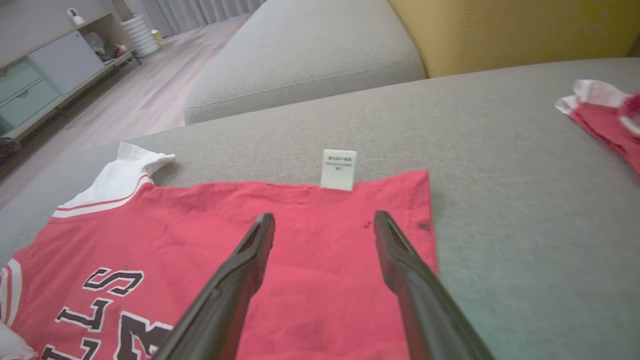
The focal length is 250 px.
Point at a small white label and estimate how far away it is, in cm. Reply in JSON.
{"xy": [339, 170], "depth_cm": 20.9}
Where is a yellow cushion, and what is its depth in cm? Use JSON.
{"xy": [500, 30], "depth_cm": 36.4}
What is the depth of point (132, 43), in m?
2.539
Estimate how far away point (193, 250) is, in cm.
20.3
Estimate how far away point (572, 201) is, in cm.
16.3
